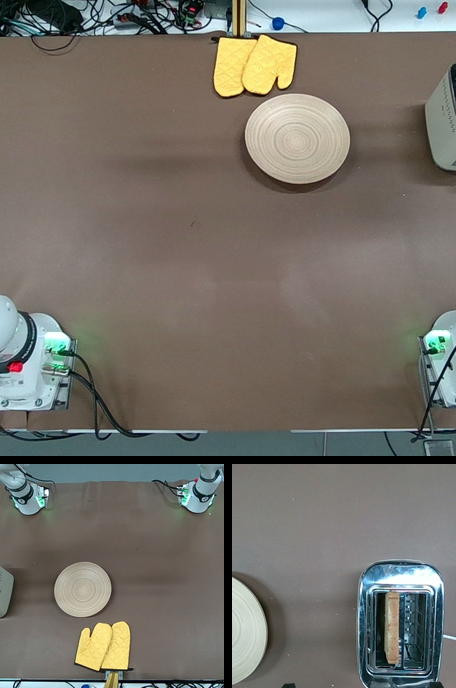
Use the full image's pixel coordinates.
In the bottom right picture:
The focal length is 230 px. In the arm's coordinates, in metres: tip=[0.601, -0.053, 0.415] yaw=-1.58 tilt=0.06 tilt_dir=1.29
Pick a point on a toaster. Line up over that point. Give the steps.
Toaster: at (437, 633)
Going straight down, the gripper lands at: (378, 623)
Error right in the picture: about 0.106 m
Error up in the picture: about -0.018 m
Picture right, in the arm's axes = (cos(yaw), sin(yaw)) = (cos(-1.58), sin(-1.58)) = (-0.009, -1.000)
Picture up, in the arm's axes = (-sin(yaw), cos(yaw)) = (1.000, -0.009)
Move = error right * picture right + error up * picture up = 0.106 * (-0.009, -1.000) + (-0.018) * (1.000, -0.009) = (-0.019, -0.106) m
Target = tip + move = (0.601, -0.053) + (-0.019, -0.106) = (0.582, -0.159) m
Length of the move = sqrt((-0.019)^2 + (-0.106)^2) = 0.108 m
Lined up before the move (within 0.02 m)? 0.108 >= 0.02, so no
